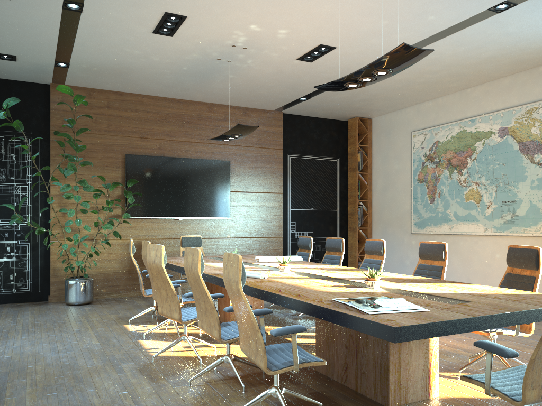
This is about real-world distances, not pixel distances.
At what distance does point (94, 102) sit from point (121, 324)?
4217 millimetres

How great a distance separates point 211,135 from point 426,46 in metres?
4.44

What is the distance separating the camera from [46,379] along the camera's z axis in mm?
3952

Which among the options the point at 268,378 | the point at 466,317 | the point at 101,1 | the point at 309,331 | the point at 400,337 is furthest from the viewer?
the point at 309,331

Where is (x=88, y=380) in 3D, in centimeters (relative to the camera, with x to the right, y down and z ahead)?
(-153, 131, 394)

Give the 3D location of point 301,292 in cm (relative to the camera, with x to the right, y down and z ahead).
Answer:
(24, 51, 356)

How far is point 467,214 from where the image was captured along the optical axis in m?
8.25

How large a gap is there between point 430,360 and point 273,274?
6.06 ft

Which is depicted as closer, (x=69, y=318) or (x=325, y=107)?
(x=69, y=318)

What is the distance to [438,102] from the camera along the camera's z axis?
887cm

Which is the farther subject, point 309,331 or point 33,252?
point 33,252

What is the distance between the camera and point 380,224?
10.3m

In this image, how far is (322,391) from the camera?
12.0 ft

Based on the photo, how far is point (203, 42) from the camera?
243 inches

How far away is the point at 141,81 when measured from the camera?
787 centimetres

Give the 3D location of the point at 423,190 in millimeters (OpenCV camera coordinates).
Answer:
(2983, -679, 9192)

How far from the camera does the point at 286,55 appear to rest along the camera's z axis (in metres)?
6.67

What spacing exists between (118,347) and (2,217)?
4147mm

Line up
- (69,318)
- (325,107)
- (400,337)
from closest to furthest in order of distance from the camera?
(400,337), (69,318), (325,107)

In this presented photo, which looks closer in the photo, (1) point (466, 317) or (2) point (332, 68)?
(1) point (466, 317)

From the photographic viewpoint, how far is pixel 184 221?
900cm

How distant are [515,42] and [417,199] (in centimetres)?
371

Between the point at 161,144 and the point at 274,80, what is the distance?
98.9 inches
